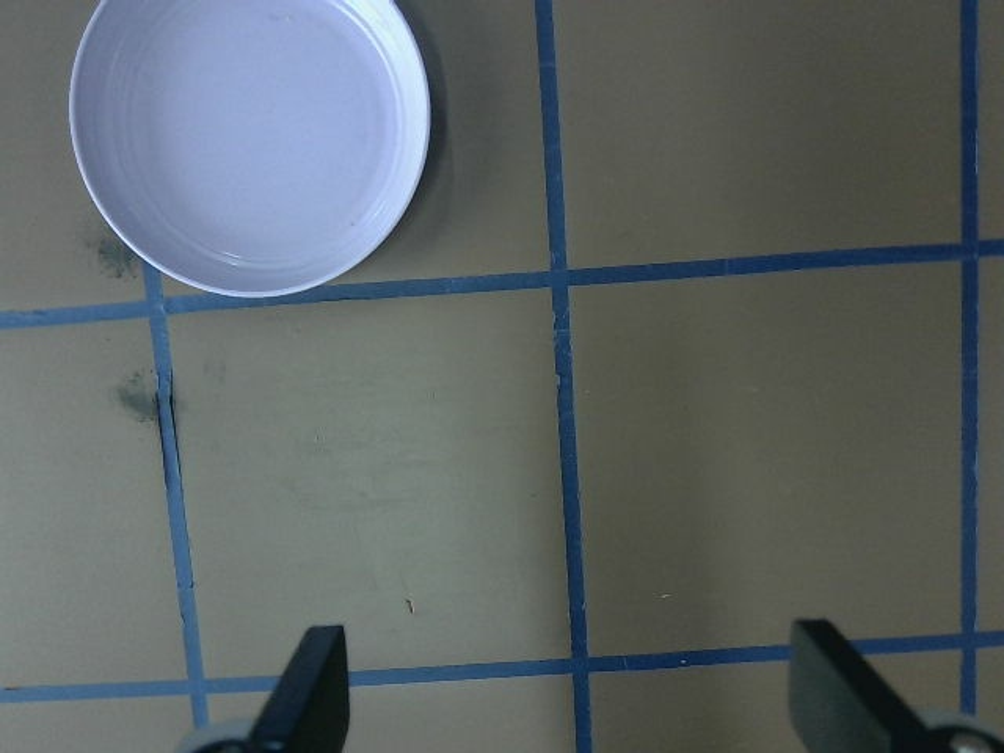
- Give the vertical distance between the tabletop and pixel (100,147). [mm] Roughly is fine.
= 19
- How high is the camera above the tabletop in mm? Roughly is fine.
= 433
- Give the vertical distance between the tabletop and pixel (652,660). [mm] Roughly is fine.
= 0
